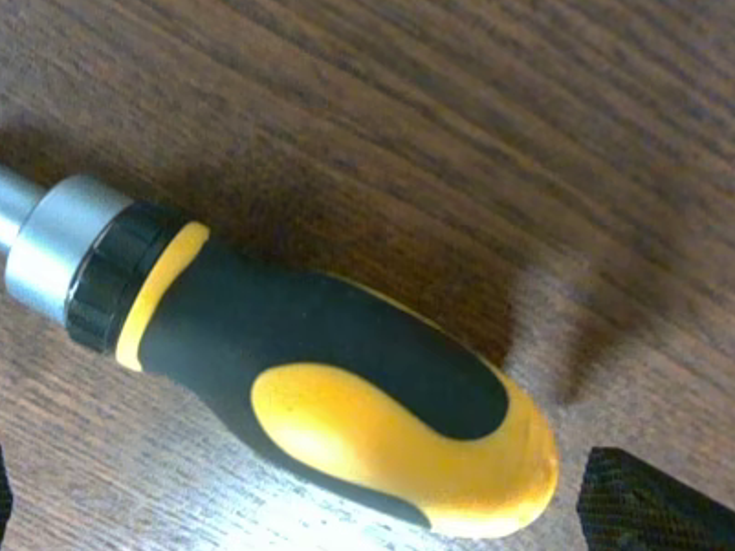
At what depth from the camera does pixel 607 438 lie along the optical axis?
0.120 meters

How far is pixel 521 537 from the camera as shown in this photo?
4.91 inches

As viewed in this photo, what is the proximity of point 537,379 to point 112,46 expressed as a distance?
96mm

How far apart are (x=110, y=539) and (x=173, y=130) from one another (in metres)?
0.084

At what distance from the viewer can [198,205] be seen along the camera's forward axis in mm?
102

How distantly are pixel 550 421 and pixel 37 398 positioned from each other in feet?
0.324

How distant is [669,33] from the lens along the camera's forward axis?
101 millimetres

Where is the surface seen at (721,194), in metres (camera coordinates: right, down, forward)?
(0.060, -0.014, 0.109)

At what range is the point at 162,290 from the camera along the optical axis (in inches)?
3.16

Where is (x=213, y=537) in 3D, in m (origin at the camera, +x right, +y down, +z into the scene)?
(-0.032, 0.054, 0.120)

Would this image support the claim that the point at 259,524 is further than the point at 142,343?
Yes

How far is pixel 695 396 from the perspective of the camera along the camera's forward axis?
0.391ft

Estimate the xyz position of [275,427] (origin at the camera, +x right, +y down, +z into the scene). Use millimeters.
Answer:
(-13, 21, 82)

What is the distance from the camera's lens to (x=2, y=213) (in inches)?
3.34

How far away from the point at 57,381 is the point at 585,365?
0.100 meters

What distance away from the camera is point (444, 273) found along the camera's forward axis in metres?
0.109

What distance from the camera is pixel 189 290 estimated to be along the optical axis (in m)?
0.081

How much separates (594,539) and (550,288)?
0.135 ft

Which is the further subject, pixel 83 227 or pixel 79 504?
pixel 79 504

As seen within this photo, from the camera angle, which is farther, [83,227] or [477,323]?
[477,323]

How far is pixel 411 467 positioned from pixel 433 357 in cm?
1.6
